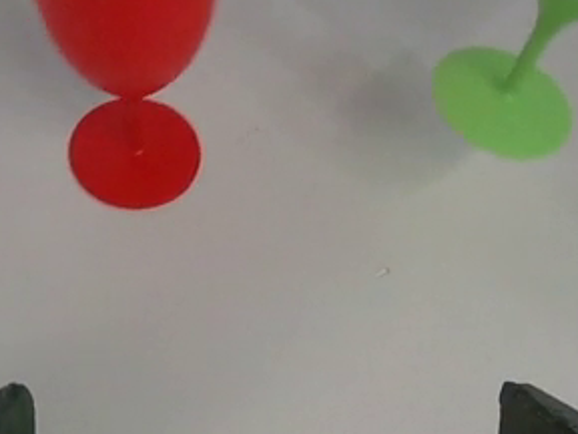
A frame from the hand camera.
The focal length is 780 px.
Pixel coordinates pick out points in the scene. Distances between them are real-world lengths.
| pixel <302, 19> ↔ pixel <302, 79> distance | 4.9cm |
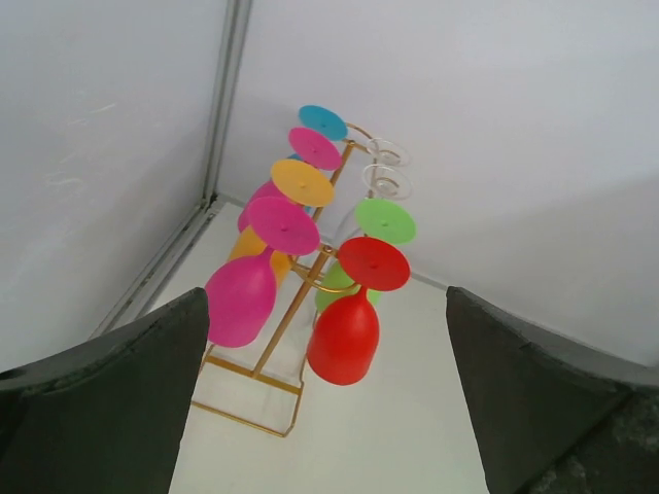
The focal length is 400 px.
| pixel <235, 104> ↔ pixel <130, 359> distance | 76.0cm |
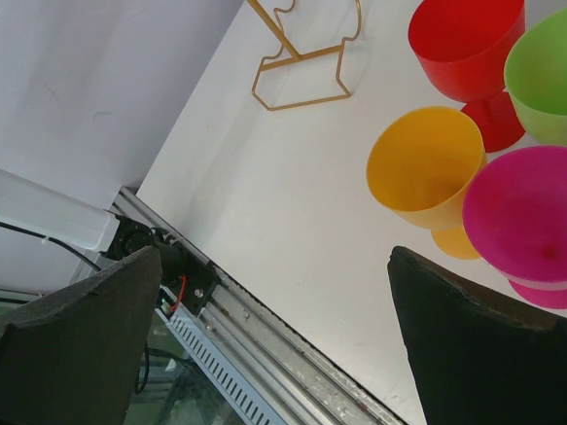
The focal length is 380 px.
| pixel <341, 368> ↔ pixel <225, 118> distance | 48.2cm |
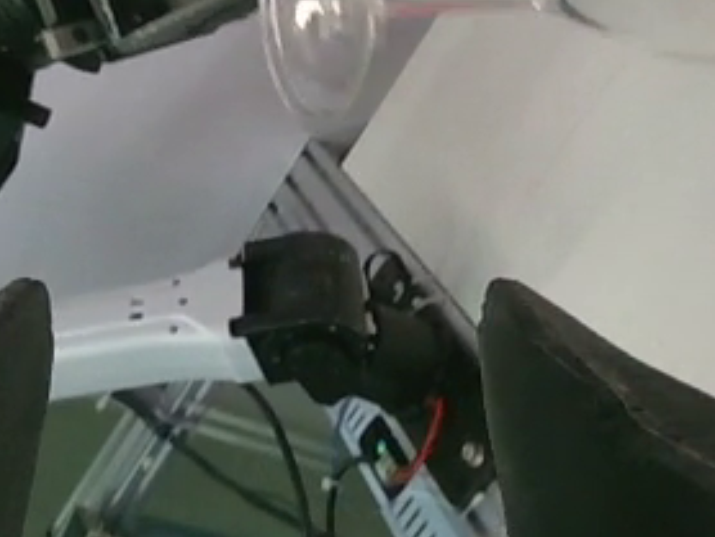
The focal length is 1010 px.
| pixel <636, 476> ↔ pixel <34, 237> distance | 84.1cm |
